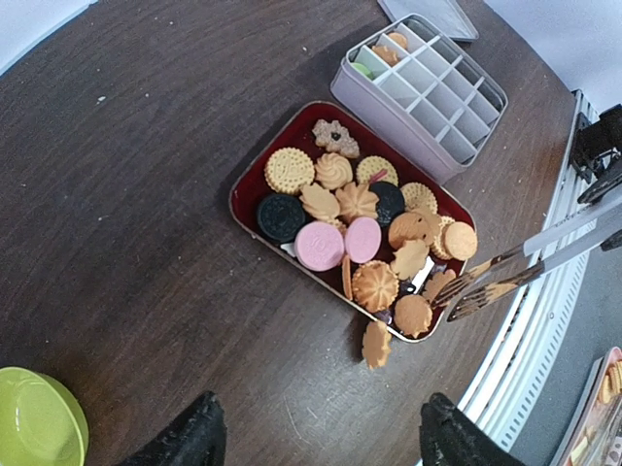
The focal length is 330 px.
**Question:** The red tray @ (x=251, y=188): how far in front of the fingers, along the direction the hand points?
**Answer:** 231 millimetres

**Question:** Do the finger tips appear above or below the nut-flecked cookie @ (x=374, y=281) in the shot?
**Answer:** below

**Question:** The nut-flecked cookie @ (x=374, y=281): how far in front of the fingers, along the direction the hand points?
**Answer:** 191 millimetres

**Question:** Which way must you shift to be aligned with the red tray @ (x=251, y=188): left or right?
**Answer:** left

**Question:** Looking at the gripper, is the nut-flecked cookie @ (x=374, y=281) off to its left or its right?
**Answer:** right

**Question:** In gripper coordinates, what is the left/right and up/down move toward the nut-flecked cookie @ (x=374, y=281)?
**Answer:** 47 millimetres right, 66 millimetres down

